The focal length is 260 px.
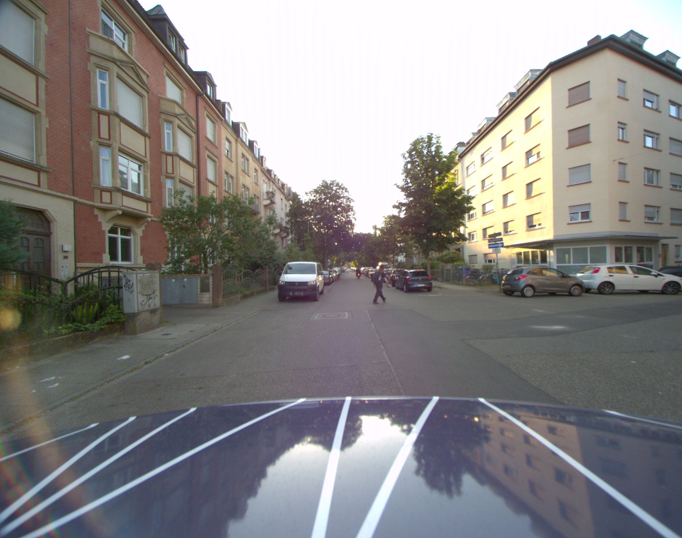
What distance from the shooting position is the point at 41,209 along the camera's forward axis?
9.88 m

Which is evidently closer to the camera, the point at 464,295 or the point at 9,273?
the point at 9,273

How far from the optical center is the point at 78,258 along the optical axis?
37.0 feet

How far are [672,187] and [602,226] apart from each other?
11.5m

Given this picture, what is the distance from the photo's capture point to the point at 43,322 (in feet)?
17.5

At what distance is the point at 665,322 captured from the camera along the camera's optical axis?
271 inches

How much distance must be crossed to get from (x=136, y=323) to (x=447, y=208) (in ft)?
54.4

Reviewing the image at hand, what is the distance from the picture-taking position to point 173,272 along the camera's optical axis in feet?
36.9

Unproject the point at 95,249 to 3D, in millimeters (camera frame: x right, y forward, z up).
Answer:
(-11019, 11985, 896)

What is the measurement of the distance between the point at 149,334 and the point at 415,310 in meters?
8.14

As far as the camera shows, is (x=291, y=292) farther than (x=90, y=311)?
Yes

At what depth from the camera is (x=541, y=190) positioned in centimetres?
2032

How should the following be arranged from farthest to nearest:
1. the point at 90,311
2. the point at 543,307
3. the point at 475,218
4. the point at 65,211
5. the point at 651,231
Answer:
1. the point at 475,218
2. the point at 651,231
3. the point at 65,211
4. the point at 543,307
5. the point at 90,311

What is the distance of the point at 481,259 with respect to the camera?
29.8m

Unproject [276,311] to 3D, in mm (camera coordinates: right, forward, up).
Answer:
(-2608, 10628, -1735)

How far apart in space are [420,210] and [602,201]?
1294 centimetres

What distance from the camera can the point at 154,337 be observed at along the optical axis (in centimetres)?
663

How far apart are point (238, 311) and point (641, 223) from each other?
27496 mm

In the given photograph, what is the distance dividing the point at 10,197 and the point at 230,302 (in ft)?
25.5

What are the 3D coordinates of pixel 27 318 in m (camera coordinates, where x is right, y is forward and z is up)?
(-5.77, 4.96, -0.92)

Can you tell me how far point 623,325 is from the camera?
22.1 feet

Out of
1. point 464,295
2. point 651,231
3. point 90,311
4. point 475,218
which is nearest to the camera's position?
point 90,311
